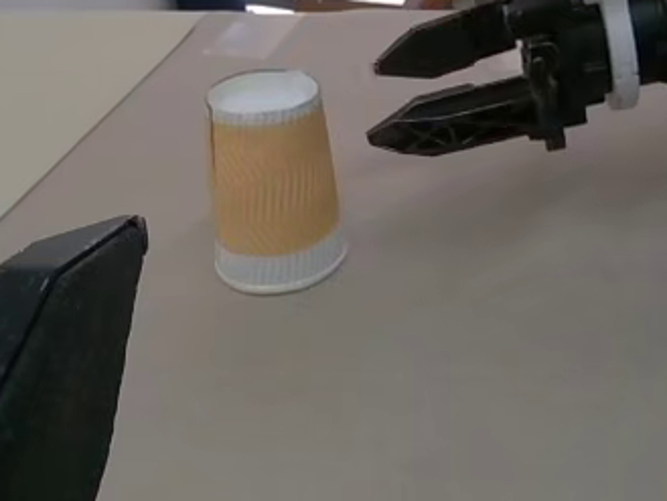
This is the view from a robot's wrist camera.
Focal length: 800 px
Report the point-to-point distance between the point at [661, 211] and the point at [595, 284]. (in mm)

68

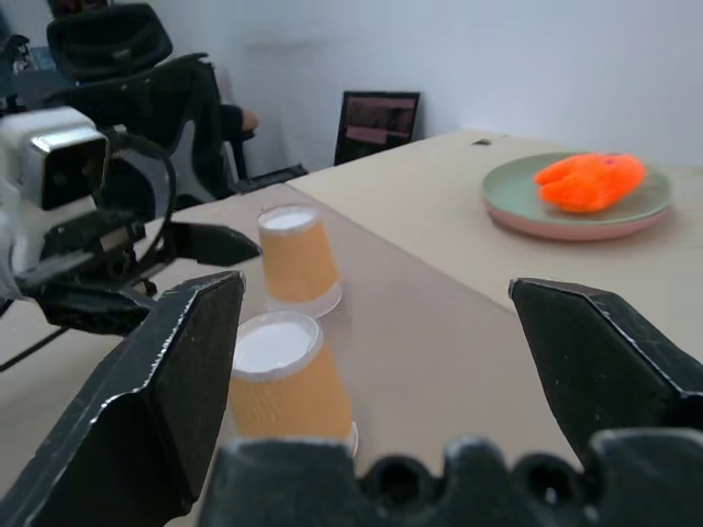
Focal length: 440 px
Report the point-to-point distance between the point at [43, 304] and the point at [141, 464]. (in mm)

225

